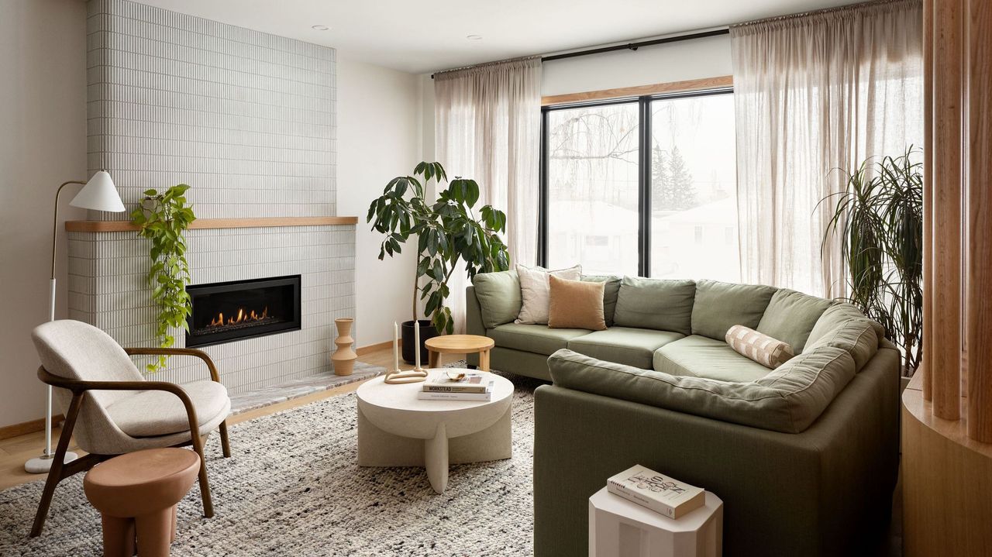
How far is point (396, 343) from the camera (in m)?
3.42
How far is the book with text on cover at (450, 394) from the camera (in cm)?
309.0
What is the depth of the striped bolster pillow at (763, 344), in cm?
365.0
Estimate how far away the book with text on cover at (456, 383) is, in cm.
311.7
